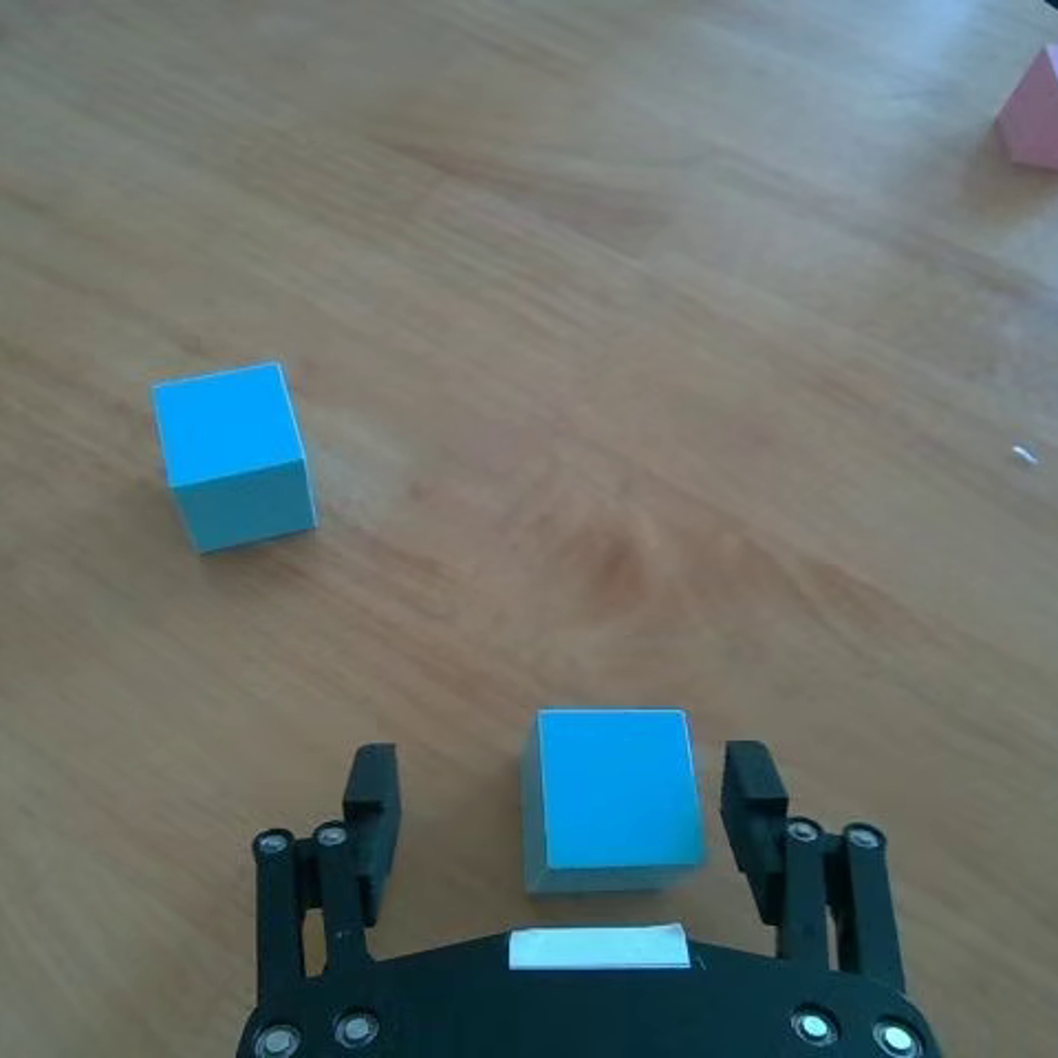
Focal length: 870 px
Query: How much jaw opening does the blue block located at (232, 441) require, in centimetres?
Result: 3.0 centimetres
